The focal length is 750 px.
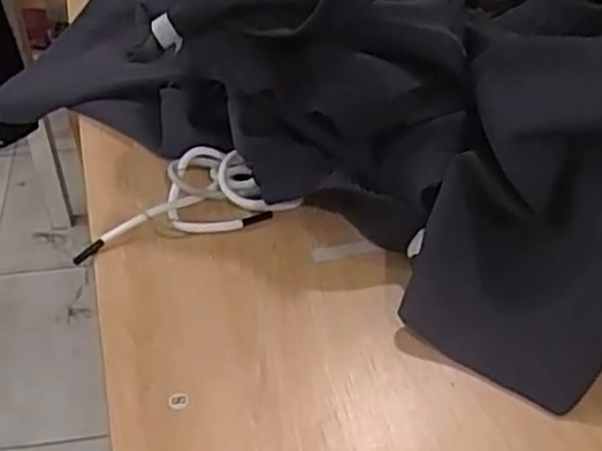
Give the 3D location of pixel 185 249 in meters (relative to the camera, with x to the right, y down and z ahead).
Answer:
(-0.079, 0.016, 0.518)

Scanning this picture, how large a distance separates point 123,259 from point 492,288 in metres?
0.242

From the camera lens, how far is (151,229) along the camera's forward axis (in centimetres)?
52.0

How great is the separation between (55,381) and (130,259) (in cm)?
89.1

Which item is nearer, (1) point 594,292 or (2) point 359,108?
(1) point 594,292

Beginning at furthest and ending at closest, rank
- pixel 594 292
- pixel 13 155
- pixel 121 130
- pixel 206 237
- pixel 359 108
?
pixel 13 155
pixel 121 130
pixel 206 237
pixel 359 108
pixel 594 292

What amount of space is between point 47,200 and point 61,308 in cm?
40.6

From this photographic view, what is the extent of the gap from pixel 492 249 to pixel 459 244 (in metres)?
0.019

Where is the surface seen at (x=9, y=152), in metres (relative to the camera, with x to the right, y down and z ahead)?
(-0.680, -0.171, 1.753)

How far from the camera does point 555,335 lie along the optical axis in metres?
0.422

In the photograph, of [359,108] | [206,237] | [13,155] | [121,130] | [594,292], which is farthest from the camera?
[13,155]

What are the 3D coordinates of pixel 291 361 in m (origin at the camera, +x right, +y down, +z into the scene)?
(-0.005, 0.081, 0.448)

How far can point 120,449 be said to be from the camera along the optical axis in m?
0.407

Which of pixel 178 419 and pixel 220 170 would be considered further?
pixel 220 170

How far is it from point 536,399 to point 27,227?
1414 mm

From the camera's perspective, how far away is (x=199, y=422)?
0.416 metres

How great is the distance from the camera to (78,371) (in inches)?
52.10

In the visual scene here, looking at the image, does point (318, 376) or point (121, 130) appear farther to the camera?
point (121, 130)

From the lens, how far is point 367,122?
0.484m

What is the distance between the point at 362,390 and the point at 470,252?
10.5 cm

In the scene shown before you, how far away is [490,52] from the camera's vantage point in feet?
1.554

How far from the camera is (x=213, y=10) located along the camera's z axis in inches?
18.55

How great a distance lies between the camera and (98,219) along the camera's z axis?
21.23 inches
